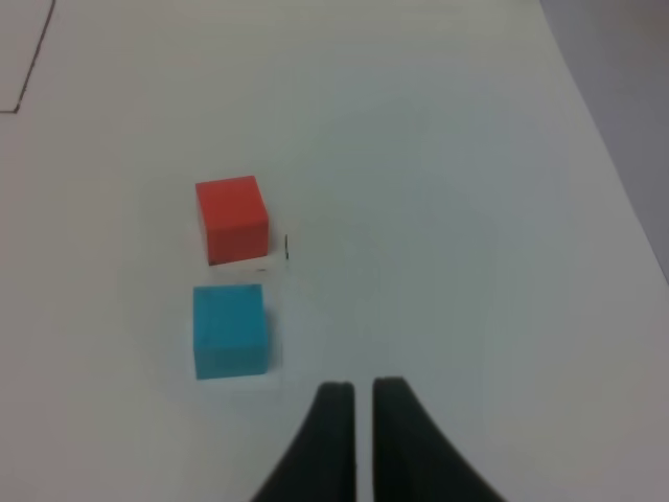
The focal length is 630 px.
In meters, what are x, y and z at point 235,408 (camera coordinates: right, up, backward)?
(-0.058, -0.090, -0.367)

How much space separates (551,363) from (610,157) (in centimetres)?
22.5

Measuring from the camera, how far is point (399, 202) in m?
0.48

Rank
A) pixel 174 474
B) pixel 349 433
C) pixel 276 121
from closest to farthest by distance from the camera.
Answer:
pixel 349 433
pixel 174 474
pixel 276 121

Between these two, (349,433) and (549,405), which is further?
(549,405)

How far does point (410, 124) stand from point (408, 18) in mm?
162

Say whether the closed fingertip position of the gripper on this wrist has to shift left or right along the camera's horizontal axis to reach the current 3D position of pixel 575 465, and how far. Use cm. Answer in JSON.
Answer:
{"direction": "right", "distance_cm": 13.6}

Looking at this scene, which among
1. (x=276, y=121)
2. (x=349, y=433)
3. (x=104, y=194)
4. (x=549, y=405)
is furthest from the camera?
(x=276, y=121)

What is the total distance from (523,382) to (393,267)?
0.11 m

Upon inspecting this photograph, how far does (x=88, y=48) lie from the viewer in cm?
54.7

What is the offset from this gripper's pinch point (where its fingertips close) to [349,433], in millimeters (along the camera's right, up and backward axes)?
(-1, 3, 24)

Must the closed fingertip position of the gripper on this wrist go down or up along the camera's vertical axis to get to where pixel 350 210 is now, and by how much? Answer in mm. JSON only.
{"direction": "up", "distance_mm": 61}

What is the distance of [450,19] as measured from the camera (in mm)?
653

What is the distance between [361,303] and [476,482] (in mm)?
341

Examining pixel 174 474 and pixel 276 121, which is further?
pixel 276 121

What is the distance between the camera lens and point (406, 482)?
83 mm

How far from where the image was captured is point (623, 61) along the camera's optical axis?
0.55 m

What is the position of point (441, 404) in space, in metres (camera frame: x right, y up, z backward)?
(0.063, -0.092, -0.386)

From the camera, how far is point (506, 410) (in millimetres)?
390

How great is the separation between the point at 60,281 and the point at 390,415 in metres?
0.35

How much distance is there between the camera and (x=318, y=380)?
0.39m

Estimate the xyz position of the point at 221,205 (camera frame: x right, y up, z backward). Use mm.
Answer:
(-74, 30, -409)

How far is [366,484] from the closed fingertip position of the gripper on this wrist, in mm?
250

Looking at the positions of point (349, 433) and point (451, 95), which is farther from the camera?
point (451, 95)

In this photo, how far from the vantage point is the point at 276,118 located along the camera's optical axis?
0.53m

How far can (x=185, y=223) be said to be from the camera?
446 mm

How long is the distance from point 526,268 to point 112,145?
12.57 inches
